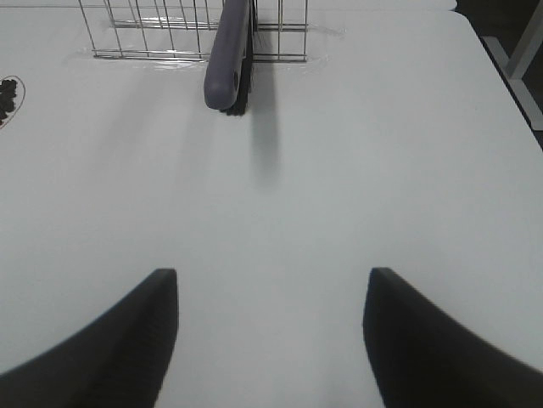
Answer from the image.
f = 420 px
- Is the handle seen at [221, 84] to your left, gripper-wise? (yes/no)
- Yes
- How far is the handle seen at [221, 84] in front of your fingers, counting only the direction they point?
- 255 mm
